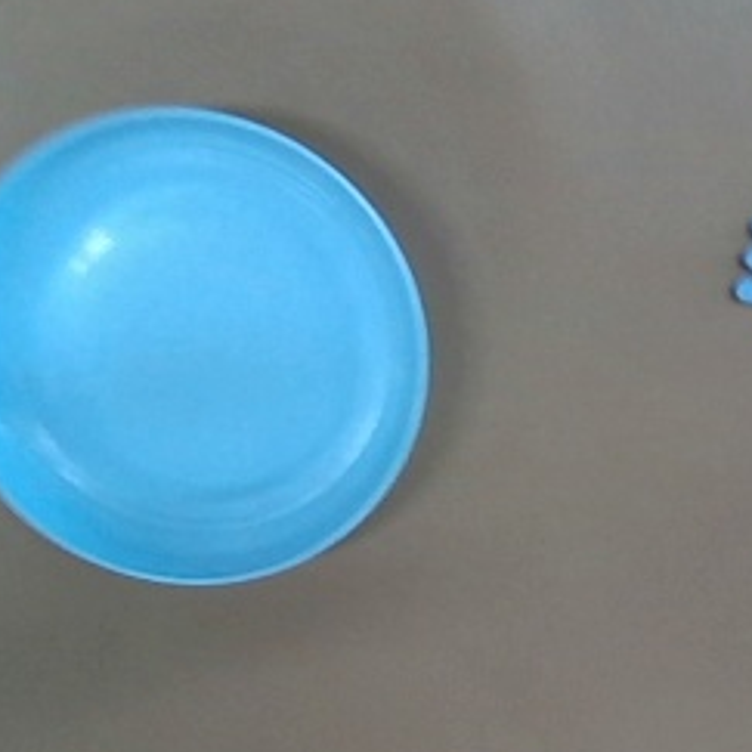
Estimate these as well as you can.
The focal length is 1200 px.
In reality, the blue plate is 20.0 centimetres wide.
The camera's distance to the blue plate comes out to 50.4 centimetres.
